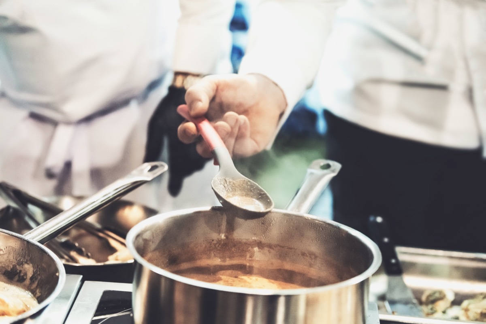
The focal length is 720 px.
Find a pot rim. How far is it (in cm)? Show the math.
Pixel: (252, 290)
Edges: (128, 248), (377, 267)
Apparent span = √((377 − 128)² + (267 − 248)²) = 250 px
True span ≈ 20.9 cm
Depth = focal length × true span ÷ apparent span = 720 × 20.9 ÷ 250 = 60.2 cm
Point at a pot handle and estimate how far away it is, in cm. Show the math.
Pixel: (95, 202)
Edges: (28, 239), (165, 163)
Apparent span = √((165 − 28)² + (239 − 163)²) = 157 px
True span ≈ 16.7 cm
Depth = focal length × true span ÷ apparent span = 720 × 16.7 ÷ 157 = 76.6 cm
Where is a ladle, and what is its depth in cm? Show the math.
Pixel: (229, 173)
Edges: (183, 104), (257, 213)
Apparent span = √((257 − 183)² + (213 − 104)²) = 132 px
True span ≈ 14.4 cm
Depth = focal length × true span ÷ apparent span = 720 × 14.4 ÷ 132 = 78.5 cm
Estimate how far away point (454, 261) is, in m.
1.06
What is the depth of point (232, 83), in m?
1.11
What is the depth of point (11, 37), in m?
1.10
